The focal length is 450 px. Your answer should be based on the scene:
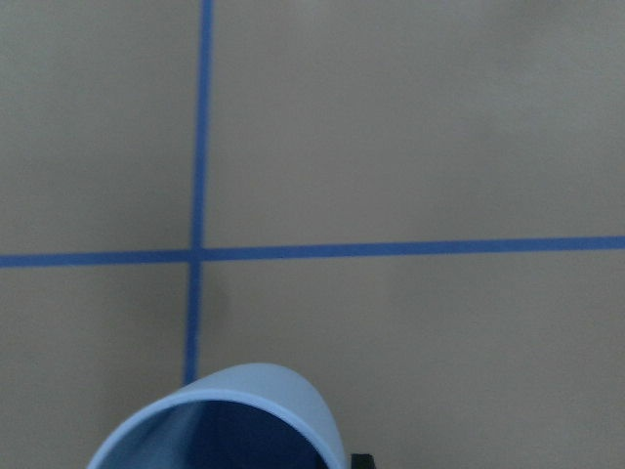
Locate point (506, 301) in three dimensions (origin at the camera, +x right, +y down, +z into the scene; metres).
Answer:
(0.143, 0.048, 0.337)

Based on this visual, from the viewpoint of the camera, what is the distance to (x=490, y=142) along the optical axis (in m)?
0.351

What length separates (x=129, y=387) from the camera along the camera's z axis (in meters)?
0.332

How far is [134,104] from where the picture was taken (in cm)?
35.8

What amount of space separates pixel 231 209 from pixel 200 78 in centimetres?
10.9

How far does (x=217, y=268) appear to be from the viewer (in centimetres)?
34.2

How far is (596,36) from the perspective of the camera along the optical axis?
0.361 meters

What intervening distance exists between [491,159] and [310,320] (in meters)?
0.186

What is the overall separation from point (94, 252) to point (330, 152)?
0.641ft

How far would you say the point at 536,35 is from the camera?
0.361 metres

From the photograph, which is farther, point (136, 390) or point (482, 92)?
point (482, 92)

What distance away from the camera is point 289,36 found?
36.3cm

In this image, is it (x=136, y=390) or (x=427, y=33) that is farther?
(x=427, y=33)

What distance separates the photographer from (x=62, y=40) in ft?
1.202

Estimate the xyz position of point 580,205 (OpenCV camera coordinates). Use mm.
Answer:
(204, -24, 345)

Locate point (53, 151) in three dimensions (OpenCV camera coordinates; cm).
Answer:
(-20.3, -6.7, 35.5)

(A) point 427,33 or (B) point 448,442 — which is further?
(A) point 427,33

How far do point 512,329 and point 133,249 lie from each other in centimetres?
28.9

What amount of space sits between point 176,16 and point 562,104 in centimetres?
31.4

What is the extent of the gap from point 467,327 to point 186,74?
0.956ft

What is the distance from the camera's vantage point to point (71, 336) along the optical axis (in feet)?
1.107
